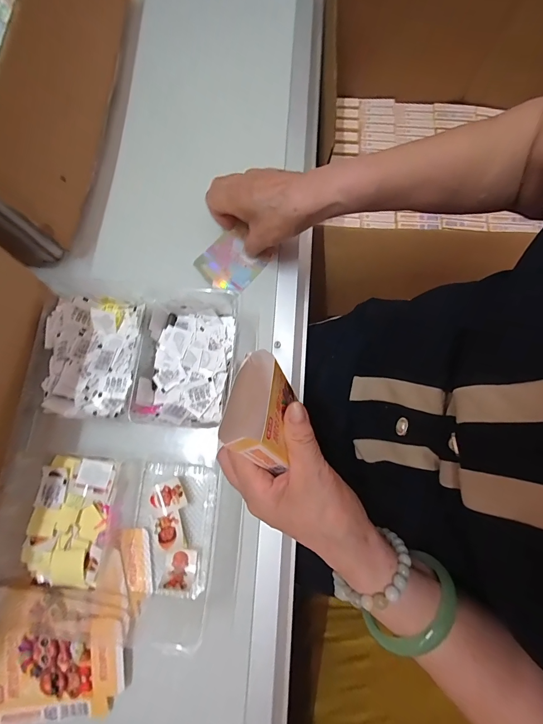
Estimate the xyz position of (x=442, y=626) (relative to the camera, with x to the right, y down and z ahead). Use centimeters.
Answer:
(12.1, 18.7, 24.6)

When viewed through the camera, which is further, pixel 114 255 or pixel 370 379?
pixel 114 255

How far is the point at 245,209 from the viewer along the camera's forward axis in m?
0.33

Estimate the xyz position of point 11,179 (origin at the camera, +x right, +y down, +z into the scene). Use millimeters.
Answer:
(-237, -167, 292)

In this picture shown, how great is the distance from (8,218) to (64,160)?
3.91 inches

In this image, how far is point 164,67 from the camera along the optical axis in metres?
0.52

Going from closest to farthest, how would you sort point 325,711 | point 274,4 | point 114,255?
point 114,255 → point 274,4 → point 325,711

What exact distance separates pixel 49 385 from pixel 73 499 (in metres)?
0.12

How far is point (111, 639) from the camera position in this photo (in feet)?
1.02

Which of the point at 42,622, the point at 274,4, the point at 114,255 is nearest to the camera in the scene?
the point at 42,622

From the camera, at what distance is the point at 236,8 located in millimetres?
526

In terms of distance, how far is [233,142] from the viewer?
62.0cm

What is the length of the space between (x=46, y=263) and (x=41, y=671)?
0.41 metres

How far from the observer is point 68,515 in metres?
0.33

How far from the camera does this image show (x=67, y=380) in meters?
0.35

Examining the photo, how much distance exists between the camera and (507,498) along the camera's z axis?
0.689 ft

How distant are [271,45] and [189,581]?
2.639 feet

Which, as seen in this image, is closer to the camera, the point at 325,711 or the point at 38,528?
the point at 38,528

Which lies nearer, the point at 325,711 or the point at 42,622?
the point at 42,622

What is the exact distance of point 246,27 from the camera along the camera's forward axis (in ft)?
1.79

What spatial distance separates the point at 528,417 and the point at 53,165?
481mm

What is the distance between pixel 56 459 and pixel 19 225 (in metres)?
0.24

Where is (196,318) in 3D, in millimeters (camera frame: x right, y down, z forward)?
(-85, -49, 372)
